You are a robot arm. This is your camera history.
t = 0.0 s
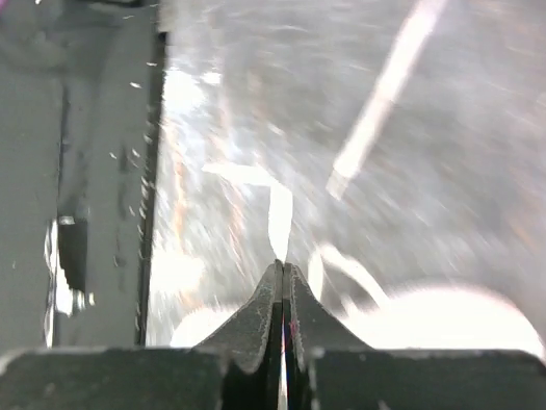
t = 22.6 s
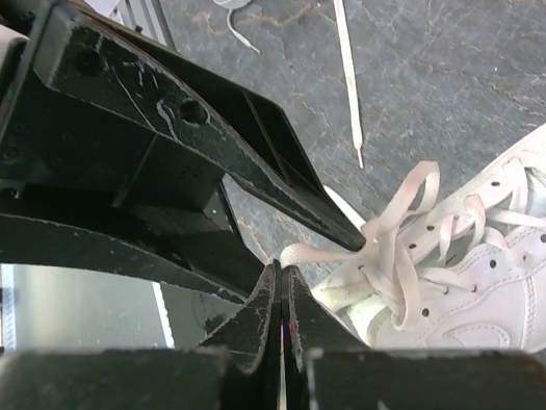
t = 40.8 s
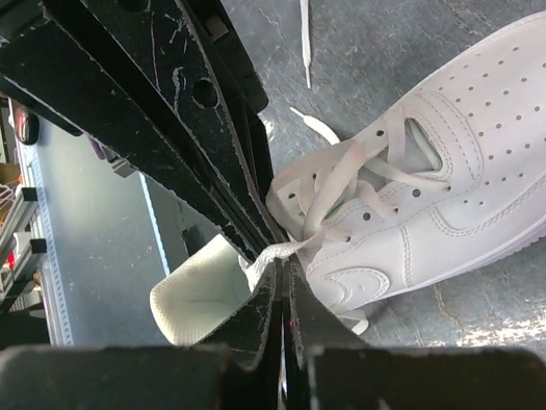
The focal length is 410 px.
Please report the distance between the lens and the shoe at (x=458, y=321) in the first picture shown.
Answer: I'd say 28 cm.
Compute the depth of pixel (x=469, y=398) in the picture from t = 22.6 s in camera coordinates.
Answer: It's 3 cm away.
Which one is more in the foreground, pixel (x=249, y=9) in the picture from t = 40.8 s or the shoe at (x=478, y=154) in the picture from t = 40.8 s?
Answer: Pretty sure it's the shoe at (x=478, y=154) in the picture from t = 40.8 s.
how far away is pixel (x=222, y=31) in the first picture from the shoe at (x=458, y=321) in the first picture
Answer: The distance is about 27 cm.
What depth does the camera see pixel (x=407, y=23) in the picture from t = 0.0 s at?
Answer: It's about 32 cm away.
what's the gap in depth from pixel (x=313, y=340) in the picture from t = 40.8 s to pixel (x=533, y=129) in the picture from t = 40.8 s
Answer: Pixel (x=533, y=129) in the picture from t = 40.8 s is farther by 8 cm.
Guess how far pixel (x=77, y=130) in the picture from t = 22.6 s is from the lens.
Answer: It's 14 cm away.
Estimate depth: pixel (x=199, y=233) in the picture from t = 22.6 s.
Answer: Its depth is about 18 cm.
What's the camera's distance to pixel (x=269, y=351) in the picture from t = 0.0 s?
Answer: 7 cm from the camera.
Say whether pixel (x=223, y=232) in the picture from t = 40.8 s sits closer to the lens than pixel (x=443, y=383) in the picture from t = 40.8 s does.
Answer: No
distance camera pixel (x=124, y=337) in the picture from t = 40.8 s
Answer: It's 55 cm away.
